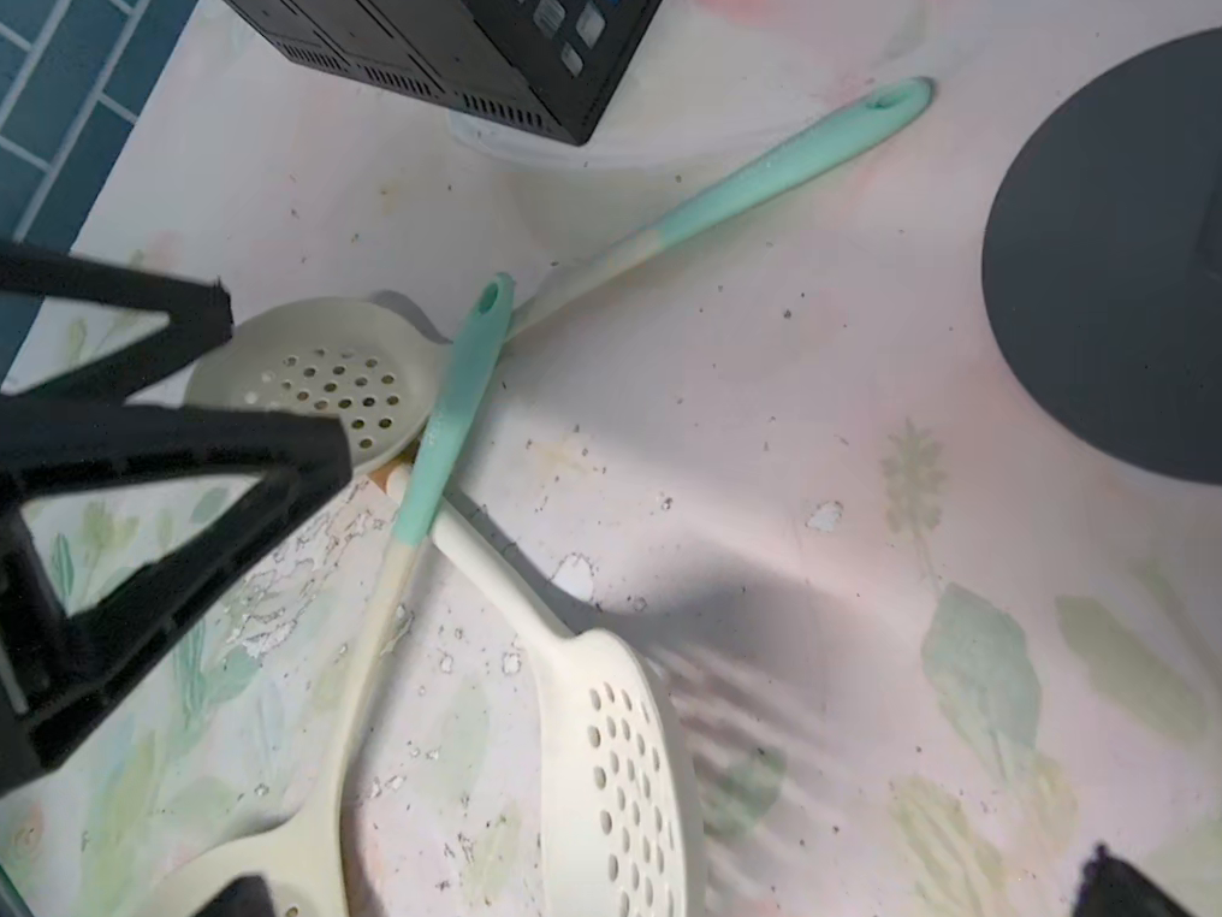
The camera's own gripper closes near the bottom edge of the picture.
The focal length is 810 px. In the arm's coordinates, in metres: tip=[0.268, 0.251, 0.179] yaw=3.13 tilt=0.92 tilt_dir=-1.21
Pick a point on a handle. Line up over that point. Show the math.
Handle: at (890, 108)
Spot straight below the gripper: (912, 833)
Error right in the picture ≈ 0.019 m (measured in the arm's xy plane; from this camera angle, the point appears left of the landing spot)
Error up in the picture ≈ 0.228 m
Picture right, in the arm's axes = (cos(yaw), sin(yaw)) = (cos(3.13), sin(3.13)) = (-1.000, 0.012)
Picture up, in the arm's axes = (-sin(yaw), cos(yaw)) = (-0.012, -1.000)
Move = error right × picture right + error up × picture up = 0.019 × (-1.000, 0.012) + 0.228 × (-0.012, -1.000) = (-0.022, -0.228) m
Goal = tip + move = (0.268, 0.251) + (-0.022, -0.228) = (0.246, 0.023) m
Length of the move = √((-0.022)² + (-0.228)²) = 0.229 m
Lined up already (within 0.02 m)? 0.229 ≥ 0.02, so no
